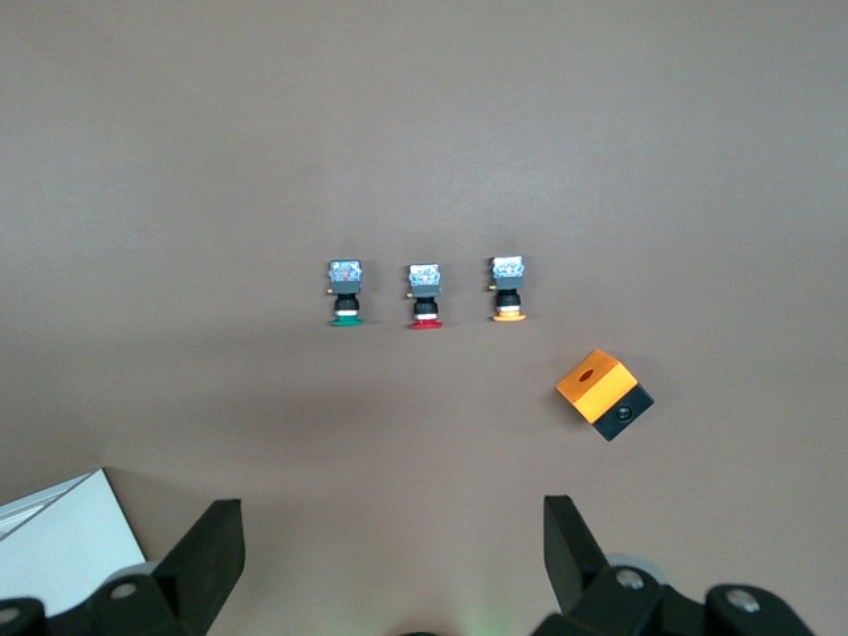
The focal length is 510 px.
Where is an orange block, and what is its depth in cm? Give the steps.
Location: (602, 380)
Edges: (574, 405), (620, 363)
Size in pixels = sqrt((620 - 574)^2 + (405 - 363)^2) = 62 px
Physical size ≈ 7.0 cm
Distance from the camera = focal length * physical size / size in pixels = 510 * 7.0 / 62 = 57.6 cm
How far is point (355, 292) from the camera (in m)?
0.598
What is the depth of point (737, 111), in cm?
60.5
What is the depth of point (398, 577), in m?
0.689
